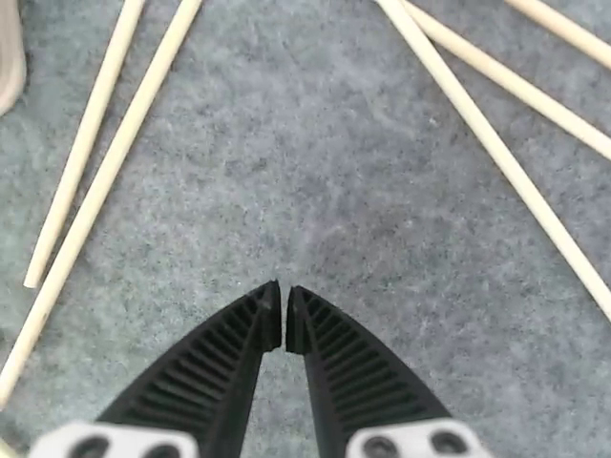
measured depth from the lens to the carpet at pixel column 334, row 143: 15cm
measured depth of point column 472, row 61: 15cm
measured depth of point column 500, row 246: 16cm
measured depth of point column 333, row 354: 10cm
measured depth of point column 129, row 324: 16cm
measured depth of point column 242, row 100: 16cm
